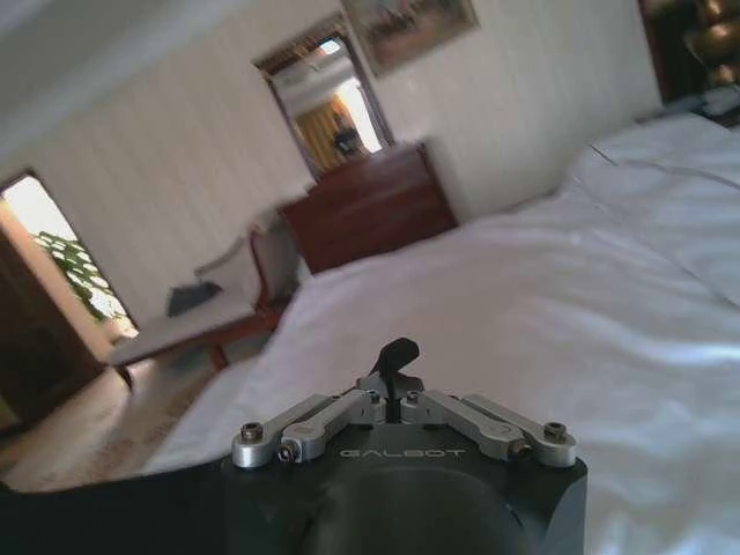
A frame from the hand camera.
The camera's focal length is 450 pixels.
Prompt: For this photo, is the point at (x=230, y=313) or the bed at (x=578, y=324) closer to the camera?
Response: The bed at (x=578, y=324), I think.

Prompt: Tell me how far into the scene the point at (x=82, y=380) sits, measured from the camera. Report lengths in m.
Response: 4.546 metres, roughly.

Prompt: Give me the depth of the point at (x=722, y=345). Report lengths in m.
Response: Its depth is about 0.608 metres.

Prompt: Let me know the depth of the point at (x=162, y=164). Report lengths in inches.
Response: Somewhere near 150.5 inches.

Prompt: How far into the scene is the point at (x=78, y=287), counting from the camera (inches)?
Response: Its depth is about 186.5 inches.

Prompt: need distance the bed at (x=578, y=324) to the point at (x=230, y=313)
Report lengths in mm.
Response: I get 2824 millimetres.

